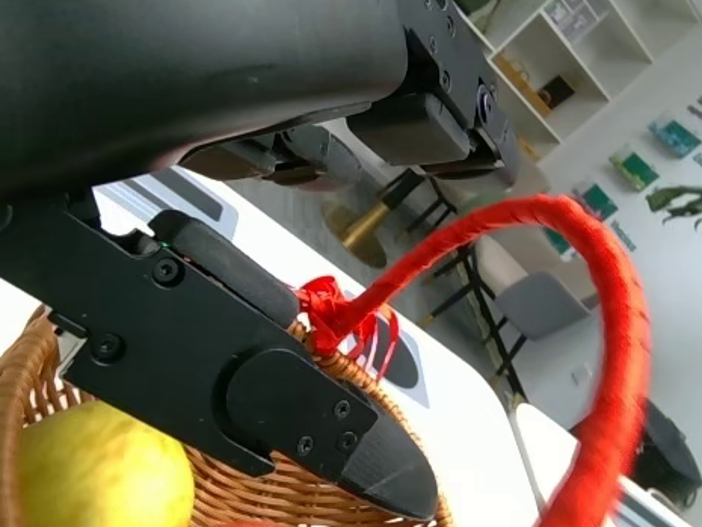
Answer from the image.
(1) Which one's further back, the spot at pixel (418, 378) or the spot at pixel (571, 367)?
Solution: The spot at pixel (571, 367)
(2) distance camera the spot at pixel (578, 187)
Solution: 3.550 m
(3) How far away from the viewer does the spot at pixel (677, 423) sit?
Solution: 2.400 m
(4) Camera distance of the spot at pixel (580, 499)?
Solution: 0.109 m
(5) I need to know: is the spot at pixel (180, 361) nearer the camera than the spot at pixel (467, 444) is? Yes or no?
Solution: Yes
